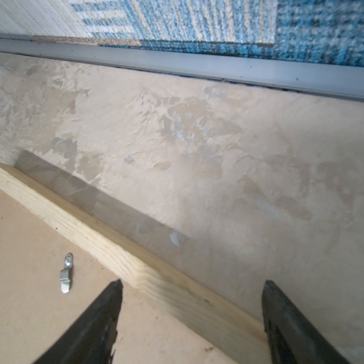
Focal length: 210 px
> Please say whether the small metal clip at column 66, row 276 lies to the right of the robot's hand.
no
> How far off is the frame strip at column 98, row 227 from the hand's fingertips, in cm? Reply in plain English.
The frame strip at column 98, row 227 sits 8.7 centimeters from the gripper's fingertips.
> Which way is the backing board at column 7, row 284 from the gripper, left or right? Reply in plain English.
From the hand's current position, the backing board at column 7, row 284 is to the left.
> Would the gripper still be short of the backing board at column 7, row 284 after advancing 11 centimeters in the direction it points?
no
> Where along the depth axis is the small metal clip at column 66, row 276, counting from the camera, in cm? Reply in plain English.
The camera is separated from the small metal clip at column 66, row 276 by 15.2 centimeters.
